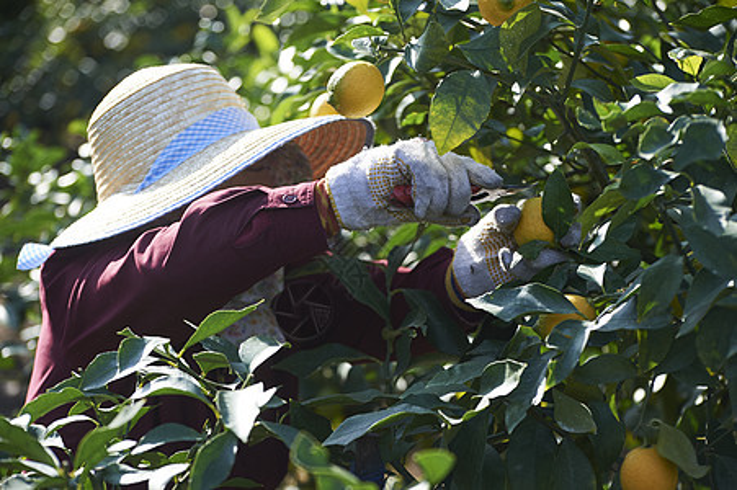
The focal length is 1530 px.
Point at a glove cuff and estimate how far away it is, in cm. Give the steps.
Location: (355, 191)
Endpoints: (352, 229), (361, 152)
Span in the image = √((361 - 352)² + (229 - 152)²) = 78 px
True span ≈ 7.3 cm
Depth = focal length · true span / span in the image = 1530 · 7.3 / 78 = 143.2 cm
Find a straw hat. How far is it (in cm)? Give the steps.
Location: (182, 149)
Endpoints: (22, 250), (365, 120)
Span in the image = √((365 - 22)² + (250 - 120)²) = 367 px
True span ≈ 40.4 cm
Depth = focal length · true span / span in the image = 1530 · 40.4 / 367 = 168.4 cm
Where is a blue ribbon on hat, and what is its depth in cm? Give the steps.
Location: (167, 162)
Endpoints: (17, 267), (244, 110)
Span in the image = √((244 - 17)² + (267 - 110)²) = 276 px
True span ≈ 30.2 cm
Depth = focal length · true span / span in the image = 1530 · 30.2 / 276 = 167.4 cm
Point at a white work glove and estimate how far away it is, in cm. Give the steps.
Location: (412, 172)
Endpoints: (327, 190), (500, 182)
Span in the image = √((500 - 327)² + (190 - 182)²) = 173 px
True span ≈ 16.3 cm
Depth = focal length · true span / span in the image = 1530 · 16.3 / 173 = 144.2 cm
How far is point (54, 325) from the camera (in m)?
1.627
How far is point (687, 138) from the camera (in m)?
1.170
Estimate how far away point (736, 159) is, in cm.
126.6
